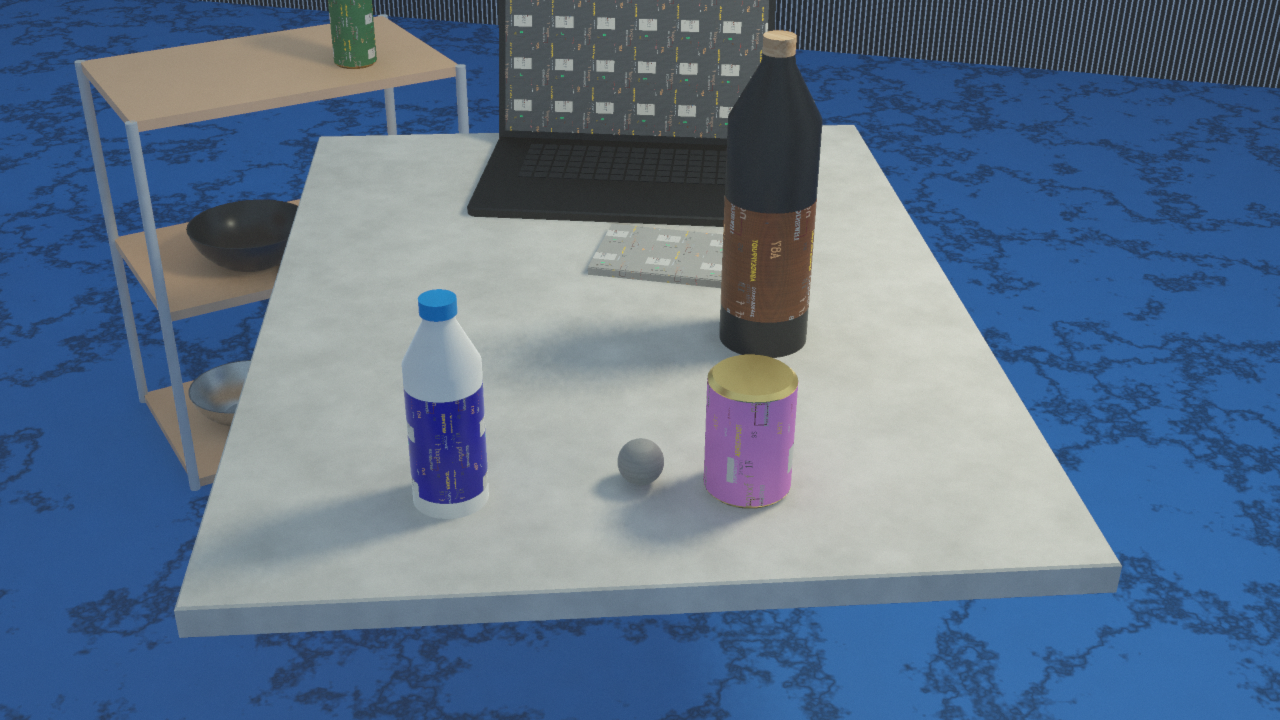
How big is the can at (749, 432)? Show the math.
Actual span ≈ 12.6 cm
Endpoints: (746, 508), (753, 355)
Span in pixels = √((753 - 746)² + (508 - 355)²) = 153 px
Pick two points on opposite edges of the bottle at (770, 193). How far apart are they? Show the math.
Actual span ≈ 8.5 cm
Endpoints: (725, 190), (816, 197)
Span in pixels = √((816 - 725)² + (197 - 190)²) = 91 px
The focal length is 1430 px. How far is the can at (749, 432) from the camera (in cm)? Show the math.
Depth = focal length × actual span / span in pixels = 1430 × 12.6 / 153 = 117.8 cm
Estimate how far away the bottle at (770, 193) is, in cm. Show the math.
Depth = focal length × actual span / span in pixels = 1430 × 8.5 / 91 = 133.6 cm
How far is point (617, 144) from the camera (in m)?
1.88
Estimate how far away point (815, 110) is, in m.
1.32
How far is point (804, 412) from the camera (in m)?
1.32
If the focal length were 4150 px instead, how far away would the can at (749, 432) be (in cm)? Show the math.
Depth = focal length × actual span / span in pixels = 4150 × 12.6 / 153 = 341.8 cm
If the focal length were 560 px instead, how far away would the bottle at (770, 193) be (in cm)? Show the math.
Depth = focal length × actual span / span in pixels = 560 × 8.5 / 91 = 52.3 cm
